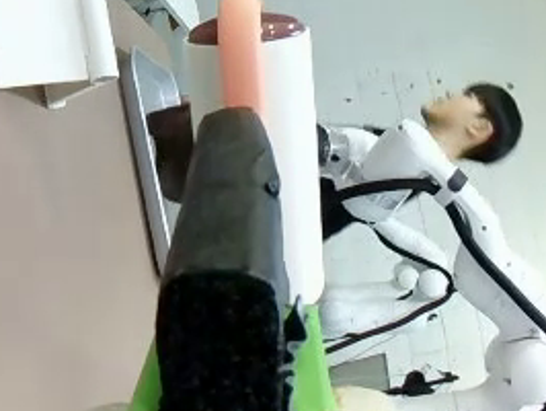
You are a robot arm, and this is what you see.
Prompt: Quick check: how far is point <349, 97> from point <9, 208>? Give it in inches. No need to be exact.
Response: 150 in

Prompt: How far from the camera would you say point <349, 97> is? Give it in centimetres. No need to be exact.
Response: 427 cm

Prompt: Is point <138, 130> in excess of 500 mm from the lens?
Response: Yep

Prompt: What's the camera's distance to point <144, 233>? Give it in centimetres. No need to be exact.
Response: 100 cm

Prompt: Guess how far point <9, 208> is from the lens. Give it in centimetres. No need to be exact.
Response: 57 cm

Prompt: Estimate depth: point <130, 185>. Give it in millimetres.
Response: 966 mm

